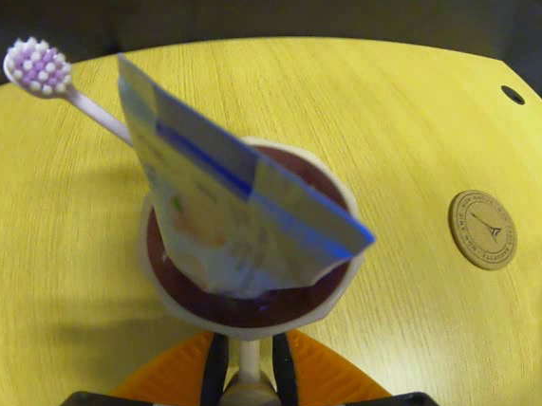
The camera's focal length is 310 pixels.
Guess how far the coaster is from the lens. 0.241 metres
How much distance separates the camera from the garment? I can't spot any garment.
